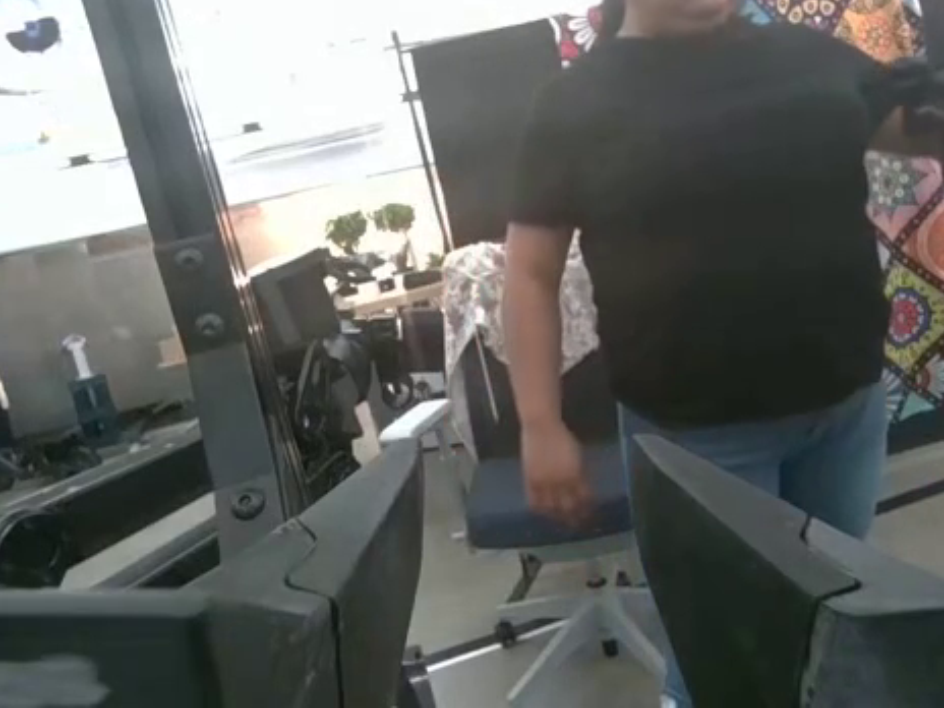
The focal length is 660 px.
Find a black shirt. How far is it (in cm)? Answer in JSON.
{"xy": [696, 141], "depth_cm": 84.1}
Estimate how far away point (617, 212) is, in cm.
89.0
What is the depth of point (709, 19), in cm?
87.4
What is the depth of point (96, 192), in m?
4.427
